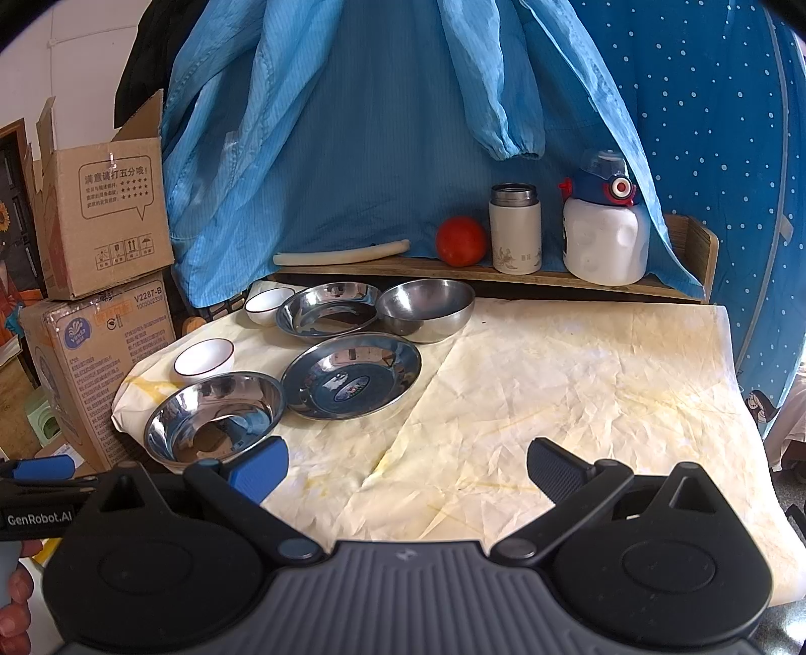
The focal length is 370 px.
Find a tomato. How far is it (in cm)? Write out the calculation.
Location: (461, 241)
Endpoints: (461, 215), (461, 267)
Span in the image = 267 − 215 = 52 px
True span ≈ 7.1 cm
Distance from the camera = focal length × true span ÷ span in the image = 370 × 7.1 ÷ 52 = 50.5 cm
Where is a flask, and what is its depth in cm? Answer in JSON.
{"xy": [514, 230], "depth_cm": 42.2}
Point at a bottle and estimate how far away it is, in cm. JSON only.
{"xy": [604, 236], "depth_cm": 36.1}
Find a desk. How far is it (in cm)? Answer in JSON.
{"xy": [579, 382], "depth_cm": 35.9}
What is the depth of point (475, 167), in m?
0.440
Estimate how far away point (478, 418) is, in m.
0.340
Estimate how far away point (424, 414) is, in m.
0.354
